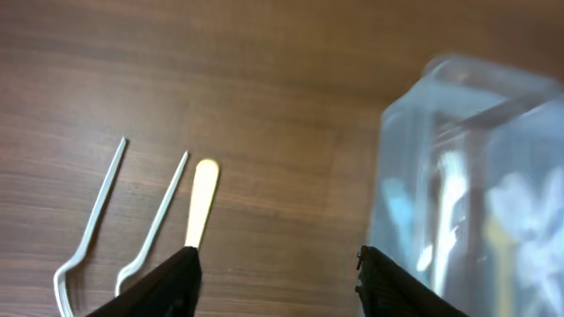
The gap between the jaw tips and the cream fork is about 21 centimeters.
